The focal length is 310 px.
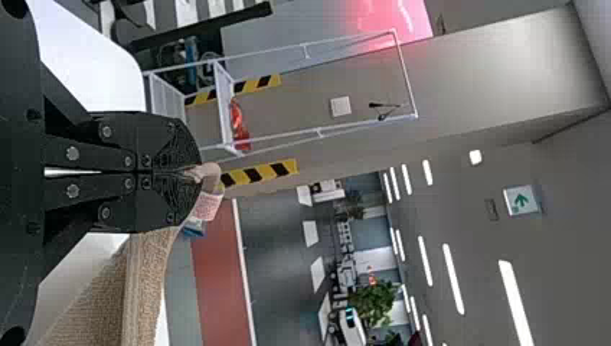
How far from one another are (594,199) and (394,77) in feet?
5.16

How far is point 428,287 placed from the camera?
8361 mm

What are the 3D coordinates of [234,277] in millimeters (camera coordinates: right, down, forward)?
(-629, 931, 2739)

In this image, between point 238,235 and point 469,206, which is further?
point 469,206

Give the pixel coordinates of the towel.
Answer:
[144, 277]

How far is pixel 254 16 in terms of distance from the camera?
1.75 metres

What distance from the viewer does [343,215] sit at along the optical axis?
13311mm

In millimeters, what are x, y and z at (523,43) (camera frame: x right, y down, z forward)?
(1356, -795, 1920)

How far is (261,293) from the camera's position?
131.43 inches

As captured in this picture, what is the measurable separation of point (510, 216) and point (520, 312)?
1.09m

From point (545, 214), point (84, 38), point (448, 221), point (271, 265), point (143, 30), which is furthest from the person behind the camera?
point (448, 221)

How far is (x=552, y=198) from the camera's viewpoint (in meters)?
2.49

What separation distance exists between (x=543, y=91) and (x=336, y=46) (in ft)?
4.25

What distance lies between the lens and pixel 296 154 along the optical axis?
205.6cm

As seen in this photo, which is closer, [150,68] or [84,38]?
[84,38]

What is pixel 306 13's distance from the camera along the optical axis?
2.23 m

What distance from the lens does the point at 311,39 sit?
7.196ft

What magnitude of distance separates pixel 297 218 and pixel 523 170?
158.74 inches
